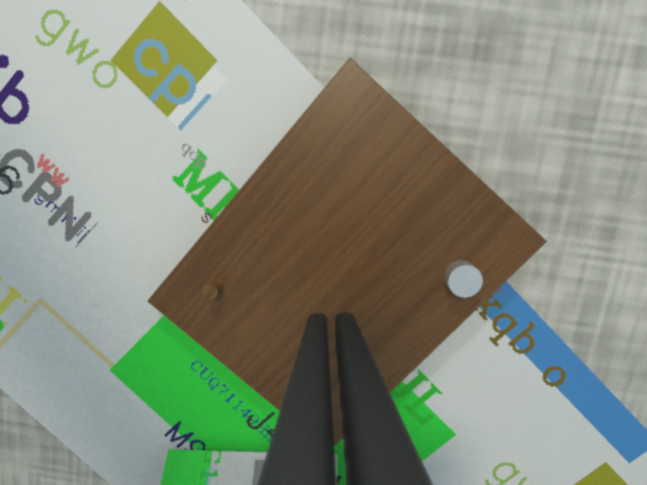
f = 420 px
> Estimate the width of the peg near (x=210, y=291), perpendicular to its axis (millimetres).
7 millimeters
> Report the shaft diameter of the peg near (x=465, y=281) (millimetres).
15 millimeters
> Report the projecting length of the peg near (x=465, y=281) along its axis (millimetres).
10 millimeters
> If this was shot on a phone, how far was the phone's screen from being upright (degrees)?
79 degrees
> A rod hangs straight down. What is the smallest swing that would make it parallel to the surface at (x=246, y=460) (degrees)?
45 degrees
